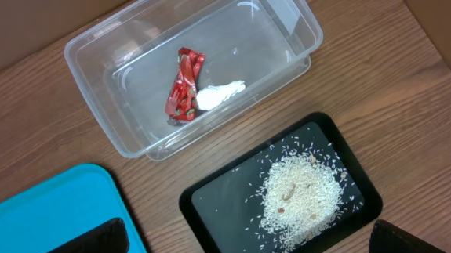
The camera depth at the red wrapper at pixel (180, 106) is 0.397 m.
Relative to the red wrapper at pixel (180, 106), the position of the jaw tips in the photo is lower.
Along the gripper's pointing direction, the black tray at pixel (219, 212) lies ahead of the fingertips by 0.261 m.
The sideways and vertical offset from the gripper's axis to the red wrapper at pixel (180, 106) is 0.106 m to the left and 0.046 m down.
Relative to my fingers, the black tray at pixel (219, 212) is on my left.
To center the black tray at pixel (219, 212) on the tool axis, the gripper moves 0.048 m to the left and 0.213 m down.
